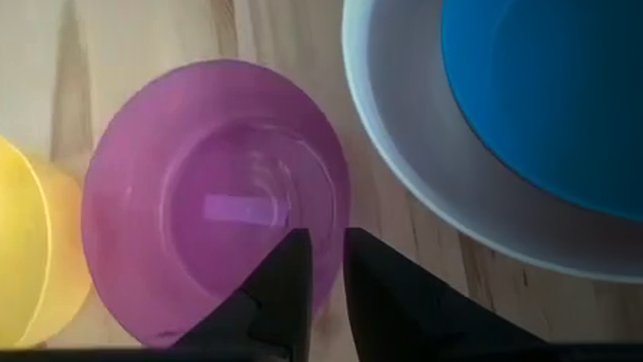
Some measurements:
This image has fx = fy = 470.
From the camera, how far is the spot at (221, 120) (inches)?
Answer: 8.9 inches
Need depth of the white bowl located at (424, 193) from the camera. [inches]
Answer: 5.7 inches
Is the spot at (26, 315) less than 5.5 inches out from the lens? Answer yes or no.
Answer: No
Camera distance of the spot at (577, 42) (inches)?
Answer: 7.2 inches
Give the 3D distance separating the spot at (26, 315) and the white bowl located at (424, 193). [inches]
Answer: 9.1 inches
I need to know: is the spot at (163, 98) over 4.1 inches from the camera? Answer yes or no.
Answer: Yes
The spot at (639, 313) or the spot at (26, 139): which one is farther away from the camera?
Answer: The spot at (26, 139)
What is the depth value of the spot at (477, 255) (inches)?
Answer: 7.7 inches
